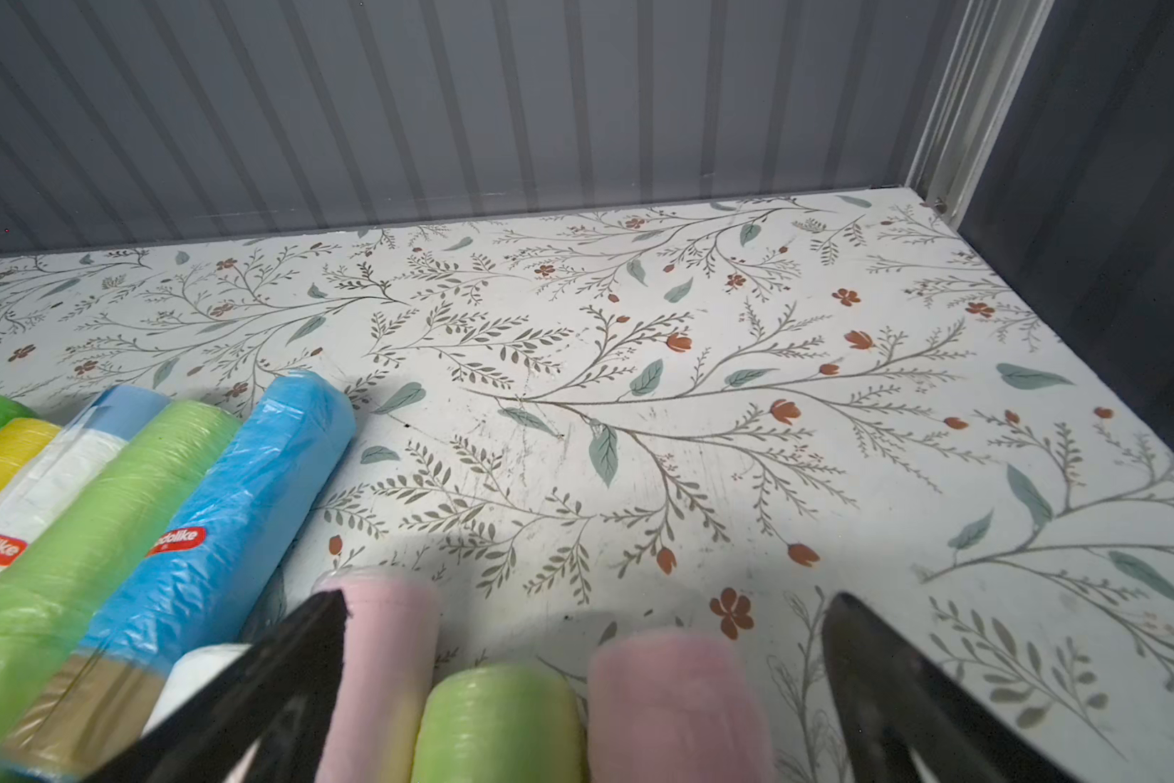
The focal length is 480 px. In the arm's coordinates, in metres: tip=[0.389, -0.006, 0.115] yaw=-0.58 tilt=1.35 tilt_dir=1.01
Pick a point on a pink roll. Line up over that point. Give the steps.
Pink roll: pixel (677, 722)
Where the gripper would land: (607, 724)
Offset right in the image ≈ 0.020 m
Offset up in the image ≈ -0.001 m
Image right, in the arm's axes = (cos(yaw), sin(yaw)) = (cos(-0.58), sin(-0.58)) = (0.836, -0.548)
Image up, in the arm's axes = (-sin(yaw), cos(yaw)) = (0.548, 0.836)
Move = offset right × image right + offset up × image up = 0.020 × (0.836, -0.548) + (-0.001) × (0.548, 0.836) = (0.016, -0.012) m
Target = tip + move = (0.389, -0.006) + (0.016, -0.012) = (0.405, -0.018) m
Length of the move = √(0.016² + (-0.012)²) = 0.02000 m
Lined up before the move (within 0.02 m)? 0.02000 ≥ 0.02, so no
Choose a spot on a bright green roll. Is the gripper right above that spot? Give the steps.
Bright green roll: pixel (502, 722)
Where the gripper would land: (607, 724)
Offset right in the image ≈ -0.029 m
Offset up in the image ≈ 0.001 m
Image right, in the arm's axes = (cos(yaw), sin(yaw)) = (cos(-0.58), sin(-0.58)) = (0.836, -0.548)
Image up, in the arm's axes = (-sin(yaw), cos(yaw)) = (0.548, 0.836)
Move = offset right × image right + offset up × image up = -0.029 × (0.836, -0.548) + 0.001 × (0.548, 0.836) = (-0.024, 0.017) m
Target = tip + move = (0.389, -0.006) + (-0.024, 0.017) = (0.365, 0.011) m
Length of the move = √((-0.024)² + 0.017²) = 0.029 m
Lined up (within 0.02 m)? 0.029 ≥ 0.02, so no
